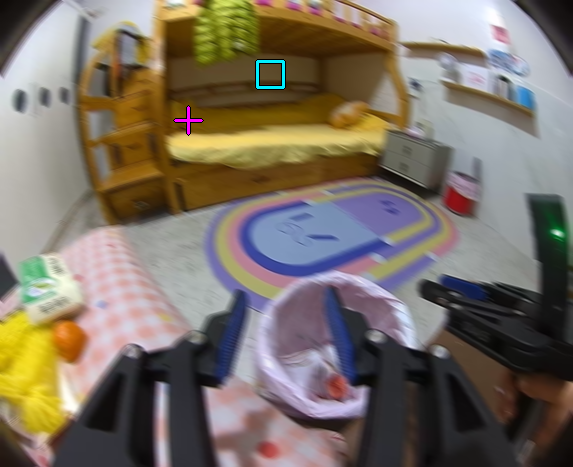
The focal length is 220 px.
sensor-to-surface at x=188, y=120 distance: 1.57 m
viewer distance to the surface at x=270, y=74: 2.08 m
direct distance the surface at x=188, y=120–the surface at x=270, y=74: 1.26 m
